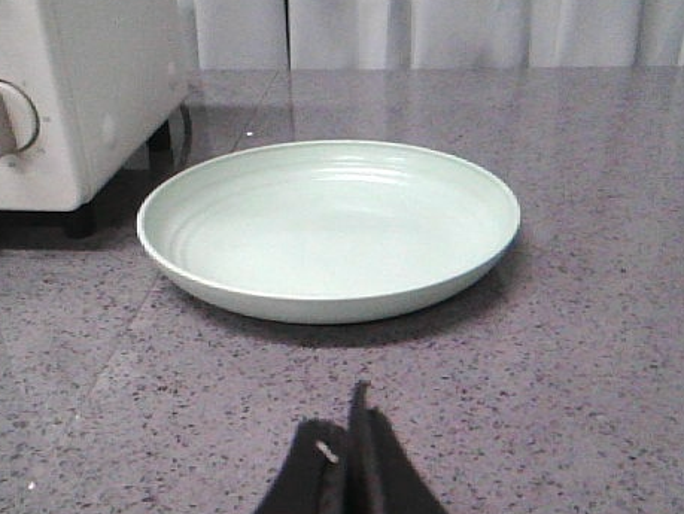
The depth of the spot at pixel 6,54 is 34.7cm.
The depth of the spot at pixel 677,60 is 72.8cm.
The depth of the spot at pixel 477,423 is 27.3cm.
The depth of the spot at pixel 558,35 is 71.7cm.
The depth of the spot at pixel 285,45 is 74.4cm.
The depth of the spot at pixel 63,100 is 36.2cm.
